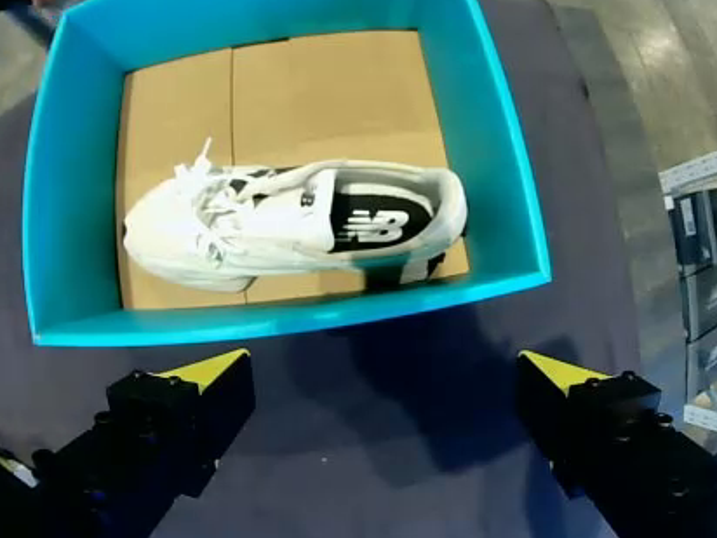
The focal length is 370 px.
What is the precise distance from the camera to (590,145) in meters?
0.354

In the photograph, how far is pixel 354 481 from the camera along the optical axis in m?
0.335

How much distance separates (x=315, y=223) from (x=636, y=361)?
1.369 feet

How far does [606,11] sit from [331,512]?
7.273 ft

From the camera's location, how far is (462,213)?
22.3 centimetres

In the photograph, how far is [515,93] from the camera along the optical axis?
13.85 inches

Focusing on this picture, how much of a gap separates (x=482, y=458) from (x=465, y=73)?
37.5 cm

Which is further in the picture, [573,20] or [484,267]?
[573,20]

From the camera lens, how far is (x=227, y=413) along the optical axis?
9.4cm

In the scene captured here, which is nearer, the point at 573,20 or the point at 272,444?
the point at 272,444

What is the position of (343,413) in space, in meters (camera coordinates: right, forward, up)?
(-0.016, 0.337, -0.141)

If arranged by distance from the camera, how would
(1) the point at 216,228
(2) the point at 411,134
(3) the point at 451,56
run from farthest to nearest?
(2) the point at 411,134, (3) the point at 451,56, (1) the point at 216,228

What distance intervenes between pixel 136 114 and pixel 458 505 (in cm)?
56.0

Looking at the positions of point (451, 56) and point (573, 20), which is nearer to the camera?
point (451, 56)

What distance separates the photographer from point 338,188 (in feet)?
0.863

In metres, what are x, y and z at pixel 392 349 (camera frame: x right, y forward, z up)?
(0.031, 0.340, -0.076)

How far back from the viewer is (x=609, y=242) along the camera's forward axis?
35.2 cm

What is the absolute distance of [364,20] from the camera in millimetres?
320

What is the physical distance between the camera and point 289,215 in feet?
0.745

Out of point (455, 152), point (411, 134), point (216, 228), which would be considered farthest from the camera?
point (411, 134)

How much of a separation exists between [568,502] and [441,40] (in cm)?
55.3

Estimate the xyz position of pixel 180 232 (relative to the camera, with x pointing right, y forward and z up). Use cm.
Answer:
(-13.3, 24.9, 2.4)

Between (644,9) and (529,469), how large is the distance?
7.925 ft
